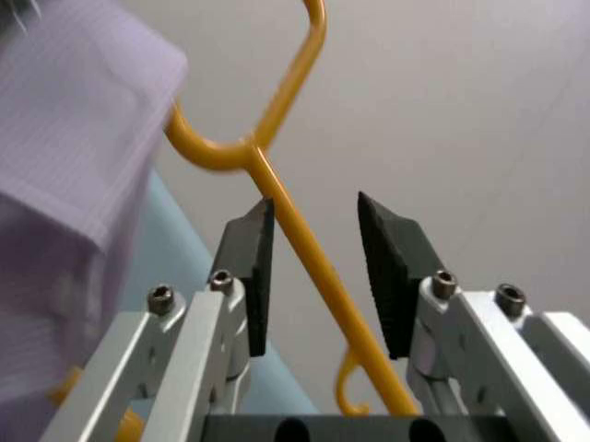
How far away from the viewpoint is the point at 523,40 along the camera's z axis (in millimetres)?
776

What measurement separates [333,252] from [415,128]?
336 mm

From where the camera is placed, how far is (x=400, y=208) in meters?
0.735

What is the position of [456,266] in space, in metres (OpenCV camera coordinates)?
(0.368, 0.073, 0.665)

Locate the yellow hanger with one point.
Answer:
(279, 210)

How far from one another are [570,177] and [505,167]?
0.126 metres

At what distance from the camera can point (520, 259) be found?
2.090 feet

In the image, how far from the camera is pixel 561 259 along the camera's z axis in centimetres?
61.9

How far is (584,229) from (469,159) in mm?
247

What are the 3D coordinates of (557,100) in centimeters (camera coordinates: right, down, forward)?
(64.7, -22.3, 72.0)

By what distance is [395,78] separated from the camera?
841mm

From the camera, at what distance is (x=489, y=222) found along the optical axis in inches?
26.72

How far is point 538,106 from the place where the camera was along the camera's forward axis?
728 mm

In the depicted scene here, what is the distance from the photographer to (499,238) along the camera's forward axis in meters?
0.662

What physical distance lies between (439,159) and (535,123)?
0.760 ft
